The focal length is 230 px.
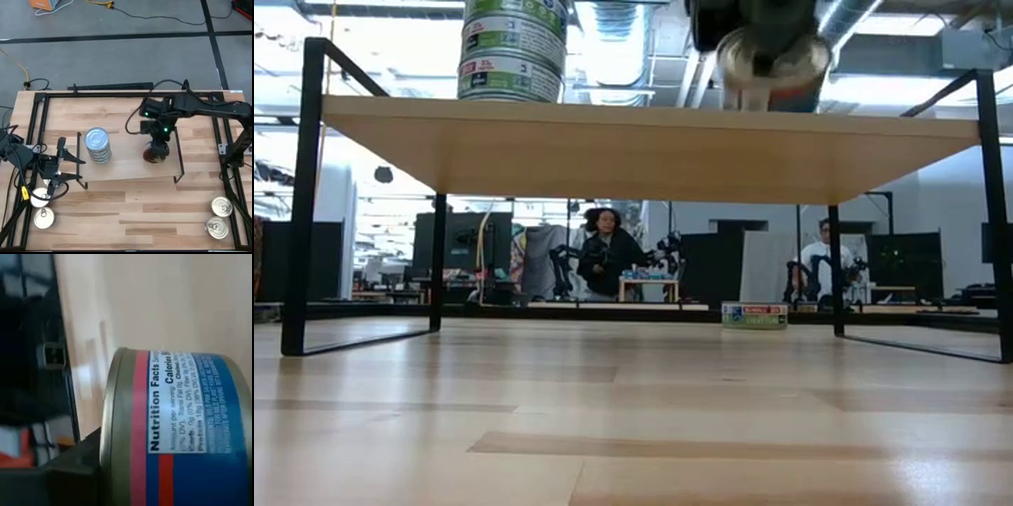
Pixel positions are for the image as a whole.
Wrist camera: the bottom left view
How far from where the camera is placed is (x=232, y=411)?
0.217 feet

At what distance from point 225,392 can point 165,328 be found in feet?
0.895

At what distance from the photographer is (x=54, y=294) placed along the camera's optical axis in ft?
1.623

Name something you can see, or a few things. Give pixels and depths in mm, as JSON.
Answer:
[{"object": "small round tin", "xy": [178, 428], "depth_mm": 63}]

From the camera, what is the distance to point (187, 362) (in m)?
0.083

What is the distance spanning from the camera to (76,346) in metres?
0.462

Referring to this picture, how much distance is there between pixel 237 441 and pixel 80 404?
42.4cm

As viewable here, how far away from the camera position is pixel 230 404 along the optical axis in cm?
6.7

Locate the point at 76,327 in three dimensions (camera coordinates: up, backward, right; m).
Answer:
(0.102, -0.459, -0.095)

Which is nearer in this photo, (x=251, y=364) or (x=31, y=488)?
(x=31, y=488)

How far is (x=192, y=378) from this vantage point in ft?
0.245

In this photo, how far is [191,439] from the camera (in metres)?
0.061

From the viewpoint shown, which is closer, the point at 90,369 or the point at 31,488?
the point at 31,488

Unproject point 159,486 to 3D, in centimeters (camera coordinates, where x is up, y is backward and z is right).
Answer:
(-2.8, -5.9, 0.9)

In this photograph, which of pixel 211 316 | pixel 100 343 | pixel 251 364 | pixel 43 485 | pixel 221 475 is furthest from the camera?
pixel 100 343

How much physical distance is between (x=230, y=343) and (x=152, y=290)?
14.4 cm

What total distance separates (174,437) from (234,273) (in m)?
0.273

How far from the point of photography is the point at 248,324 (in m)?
0.256
